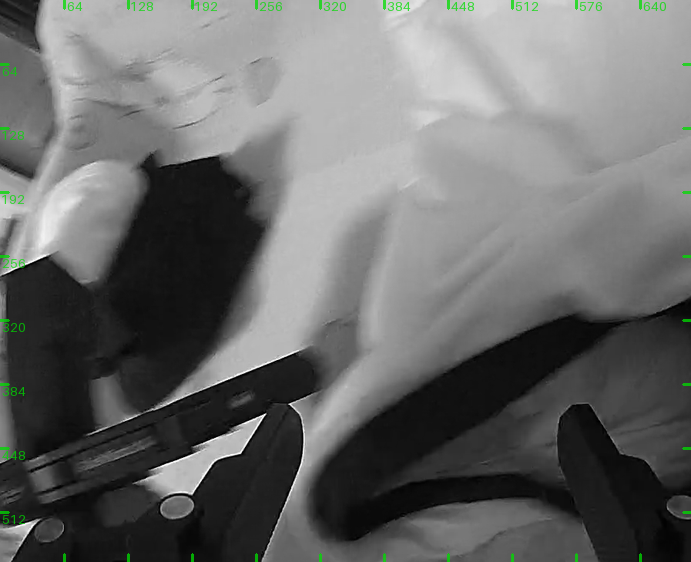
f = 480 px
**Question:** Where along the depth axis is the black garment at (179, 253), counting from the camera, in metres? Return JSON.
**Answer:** {"value_m": 0.394}

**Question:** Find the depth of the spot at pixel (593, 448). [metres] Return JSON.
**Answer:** {"value_m": 0.086}

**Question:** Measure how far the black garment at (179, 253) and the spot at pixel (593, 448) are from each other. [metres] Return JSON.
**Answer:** {"value_m": 0.370}

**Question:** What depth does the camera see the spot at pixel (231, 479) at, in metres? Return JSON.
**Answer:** {"value_m": 0.089}

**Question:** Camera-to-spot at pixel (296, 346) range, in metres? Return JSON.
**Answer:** {"value_m": 0.332}

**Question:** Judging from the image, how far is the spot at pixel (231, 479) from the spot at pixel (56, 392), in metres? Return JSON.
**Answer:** {"value_m": 0.101}

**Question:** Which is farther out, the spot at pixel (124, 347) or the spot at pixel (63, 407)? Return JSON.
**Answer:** {"value": "spot at pixel (124, 347)"}

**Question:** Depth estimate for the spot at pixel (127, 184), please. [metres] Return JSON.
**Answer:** {"value_m": 0.397}

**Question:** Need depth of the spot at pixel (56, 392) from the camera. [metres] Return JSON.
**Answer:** {"value_m": 0.147}

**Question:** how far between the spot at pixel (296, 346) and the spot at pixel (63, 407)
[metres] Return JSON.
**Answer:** {"value_m": 0.198}

